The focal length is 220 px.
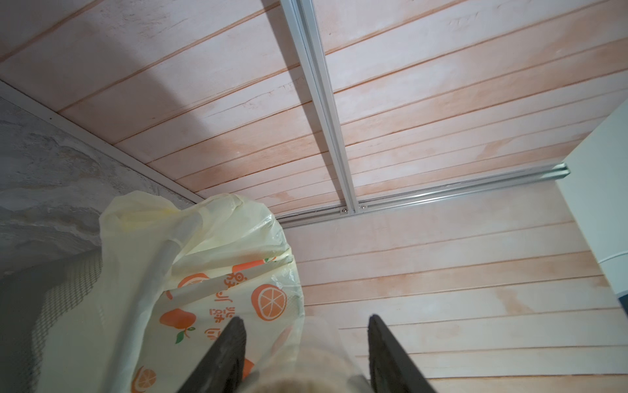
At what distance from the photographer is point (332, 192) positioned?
0.667m

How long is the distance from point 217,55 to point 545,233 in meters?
0.853

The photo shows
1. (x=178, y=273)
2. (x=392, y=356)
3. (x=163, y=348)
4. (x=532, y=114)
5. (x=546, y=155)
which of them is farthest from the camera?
(x=546, y=155)

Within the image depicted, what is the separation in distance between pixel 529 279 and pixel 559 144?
32.5 centimetres

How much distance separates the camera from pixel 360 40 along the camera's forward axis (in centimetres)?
30.2

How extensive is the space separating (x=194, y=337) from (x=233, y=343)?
30.6 cm

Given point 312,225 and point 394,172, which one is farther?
point 312,225

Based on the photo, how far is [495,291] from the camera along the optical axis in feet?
1.893

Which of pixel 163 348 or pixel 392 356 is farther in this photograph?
pixel 163 348

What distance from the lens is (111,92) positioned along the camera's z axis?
320 mm

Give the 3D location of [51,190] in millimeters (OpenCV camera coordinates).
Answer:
(-344, -14, 293)

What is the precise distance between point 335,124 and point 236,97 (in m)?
0.165

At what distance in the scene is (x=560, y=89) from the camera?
1.318ft

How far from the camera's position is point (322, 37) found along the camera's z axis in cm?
29.3

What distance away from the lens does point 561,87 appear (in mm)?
400

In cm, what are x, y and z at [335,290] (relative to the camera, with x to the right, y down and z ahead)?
(8.4, 25.8, 68.4)

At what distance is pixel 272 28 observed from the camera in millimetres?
276
